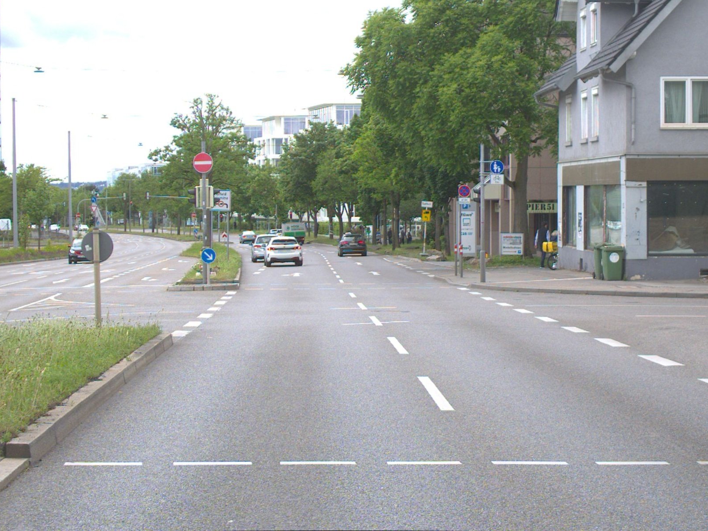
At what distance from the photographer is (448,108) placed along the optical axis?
60.6 meters

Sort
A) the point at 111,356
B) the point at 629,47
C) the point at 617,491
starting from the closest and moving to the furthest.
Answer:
the point at 617,491 → the point at 111,356 → the point at 629,47

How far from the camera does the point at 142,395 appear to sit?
1402 centimetres

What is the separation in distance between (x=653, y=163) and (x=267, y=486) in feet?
118

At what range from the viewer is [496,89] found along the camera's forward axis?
5845 cm

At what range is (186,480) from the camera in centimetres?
950

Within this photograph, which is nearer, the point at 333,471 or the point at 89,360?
the point at 333,471

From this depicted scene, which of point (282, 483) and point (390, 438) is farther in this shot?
point (390, 438)

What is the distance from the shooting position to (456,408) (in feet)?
43.7

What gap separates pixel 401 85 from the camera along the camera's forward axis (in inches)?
2455

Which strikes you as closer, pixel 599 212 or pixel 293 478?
pixel 293 478

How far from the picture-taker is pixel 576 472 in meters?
9.97

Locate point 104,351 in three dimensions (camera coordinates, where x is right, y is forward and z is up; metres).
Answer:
(-2.64, 16.00, -0.90)

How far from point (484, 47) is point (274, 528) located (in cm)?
5348

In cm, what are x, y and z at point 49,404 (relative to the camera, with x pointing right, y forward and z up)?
(-228, 1133, -103)

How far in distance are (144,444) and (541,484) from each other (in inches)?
123

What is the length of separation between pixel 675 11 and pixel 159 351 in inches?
1152

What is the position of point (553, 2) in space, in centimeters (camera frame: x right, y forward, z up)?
(773, 5882, 1011)

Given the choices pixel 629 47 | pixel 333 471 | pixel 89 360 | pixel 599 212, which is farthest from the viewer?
pixel 599 212

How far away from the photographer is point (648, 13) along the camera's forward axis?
153ft

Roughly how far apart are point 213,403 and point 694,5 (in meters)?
33.3

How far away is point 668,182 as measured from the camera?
4388 centimetres

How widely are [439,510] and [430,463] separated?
1796mm
